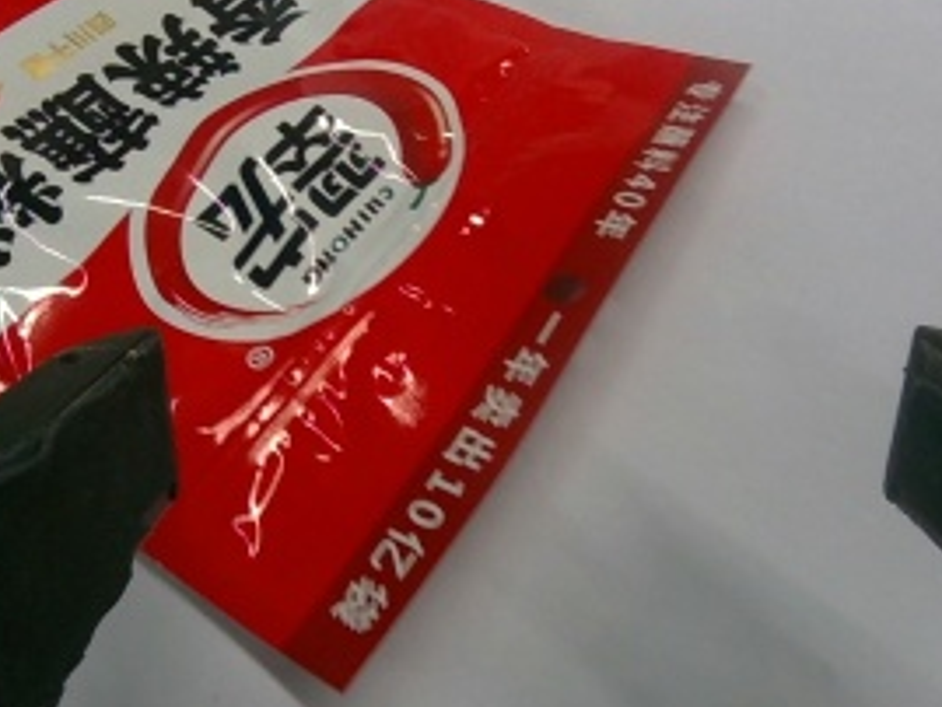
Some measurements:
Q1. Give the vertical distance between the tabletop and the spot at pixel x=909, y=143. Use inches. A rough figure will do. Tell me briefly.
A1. It's 0 inches up.

